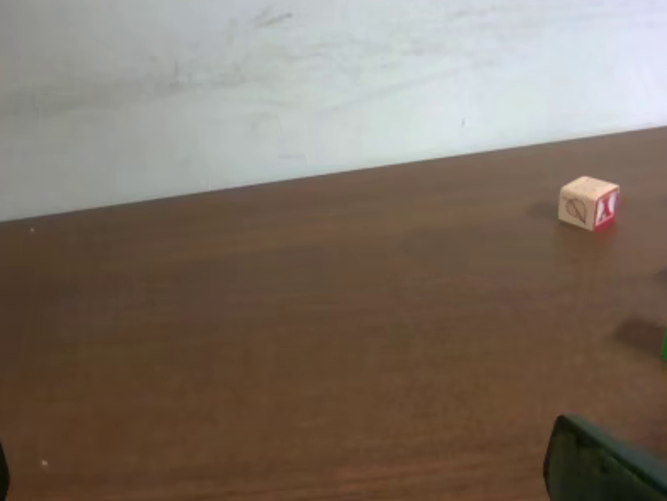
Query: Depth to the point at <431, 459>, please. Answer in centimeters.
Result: approximately 28.9cm
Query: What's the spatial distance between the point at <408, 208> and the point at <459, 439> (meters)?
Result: approximately 0.274m
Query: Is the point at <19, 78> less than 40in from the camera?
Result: yes
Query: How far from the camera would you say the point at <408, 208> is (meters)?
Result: approximately 0.533m
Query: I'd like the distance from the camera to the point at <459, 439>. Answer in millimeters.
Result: approximately 298mm
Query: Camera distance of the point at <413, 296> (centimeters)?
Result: approximately 41.2cm
